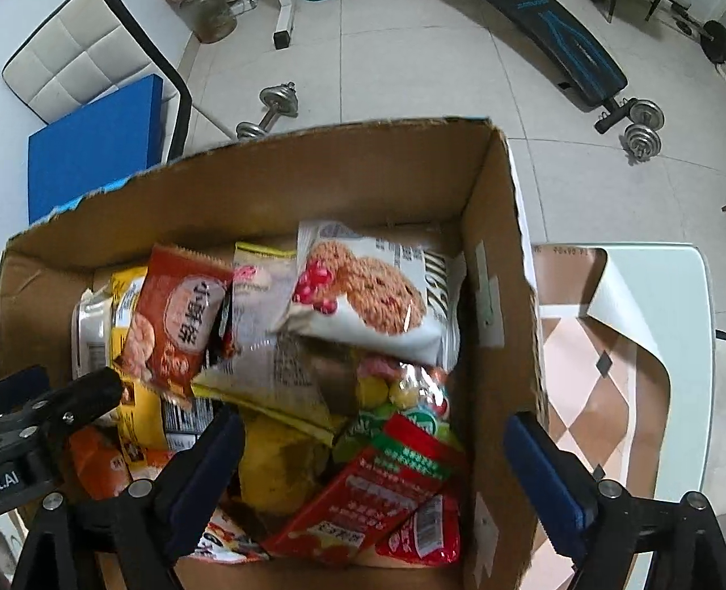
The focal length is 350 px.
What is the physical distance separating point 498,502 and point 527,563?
1.55 inches

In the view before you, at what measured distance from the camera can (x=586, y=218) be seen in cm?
87.7

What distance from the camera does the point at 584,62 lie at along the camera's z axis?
2.708 ft

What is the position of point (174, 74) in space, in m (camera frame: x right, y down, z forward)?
(-0.447, -0.530, 0.619)

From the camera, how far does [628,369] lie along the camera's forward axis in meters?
0.187

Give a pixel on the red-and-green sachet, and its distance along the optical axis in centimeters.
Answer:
(376, 495), 16.8 centimeters

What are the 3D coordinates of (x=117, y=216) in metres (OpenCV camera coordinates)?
(-0.138, -0.046, 0.159)

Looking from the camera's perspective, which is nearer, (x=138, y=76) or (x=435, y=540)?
(x=435, y=540)

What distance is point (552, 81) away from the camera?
3.122 ft

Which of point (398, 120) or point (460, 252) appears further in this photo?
point (460, 252)

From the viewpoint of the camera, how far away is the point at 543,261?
0.204 m

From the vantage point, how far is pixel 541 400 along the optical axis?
0.319 ft

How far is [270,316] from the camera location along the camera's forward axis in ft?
0.531

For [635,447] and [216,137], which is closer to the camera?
[635,447]

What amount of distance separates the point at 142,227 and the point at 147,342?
0.229 ft

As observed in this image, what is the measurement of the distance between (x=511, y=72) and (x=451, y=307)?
1.234m

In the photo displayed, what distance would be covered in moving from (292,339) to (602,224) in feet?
3.486

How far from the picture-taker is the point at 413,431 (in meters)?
0.163

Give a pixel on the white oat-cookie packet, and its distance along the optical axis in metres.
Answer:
(371, 296), 0.152 metres
